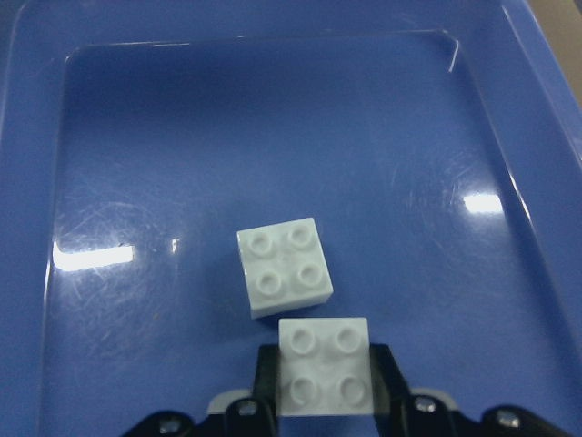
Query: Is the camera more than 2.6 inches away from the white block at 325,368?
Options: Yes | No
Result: Yes
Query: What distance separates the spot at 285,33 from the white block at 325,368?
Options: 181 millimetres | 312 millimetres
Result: 181 millimetres
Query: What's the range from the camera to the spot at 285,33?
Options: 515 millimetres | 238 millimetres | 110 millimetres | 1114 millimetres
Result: 238 millimetres
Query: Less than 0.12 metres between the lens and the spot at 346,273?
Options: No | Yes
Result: No
